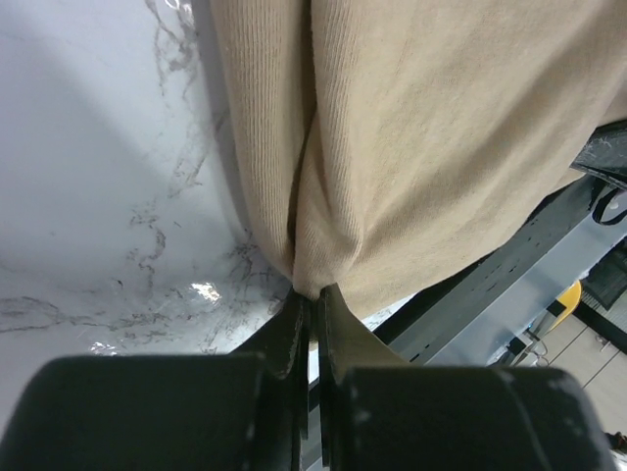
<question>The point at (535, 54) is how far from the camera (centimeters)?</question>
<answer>13.6 centimeters</answer>
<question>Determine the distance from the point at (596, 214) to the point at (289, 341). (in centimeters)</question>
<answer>36.6 centimeters</answer>
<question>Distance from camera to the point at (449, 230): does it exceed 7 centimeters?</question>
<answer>yes</answer>
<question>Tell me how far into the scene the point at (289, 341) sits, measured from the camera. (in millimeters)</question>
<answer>86 millimeters</answer>
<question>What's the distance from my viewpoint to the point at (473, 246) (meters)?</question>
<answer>0.192 meters</answer>
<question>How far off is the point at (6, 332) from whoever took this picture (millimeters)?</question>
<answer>87 millimeters</answer>
